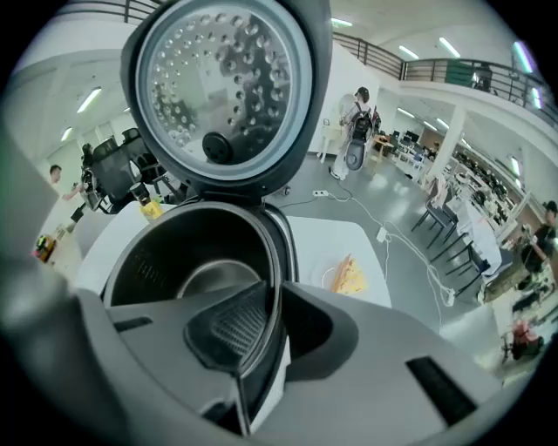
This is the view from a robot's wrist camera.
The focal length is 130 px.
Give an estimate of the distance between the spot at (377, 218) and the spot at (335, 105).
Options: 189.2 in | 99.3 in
99.3 in
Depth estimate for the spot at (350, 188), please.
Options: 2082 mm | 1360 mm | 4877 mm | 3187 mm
2082 mm
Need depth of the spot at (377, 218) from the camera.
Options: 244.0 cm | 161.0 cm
161.0 cm
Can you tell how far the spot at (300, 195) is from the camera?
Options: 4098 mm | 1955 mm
1955 mm
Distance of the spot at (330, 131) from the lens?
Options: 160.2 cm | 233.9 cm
233.9 cm
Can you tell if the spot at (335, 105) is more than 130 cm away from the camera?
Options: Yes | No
Yes
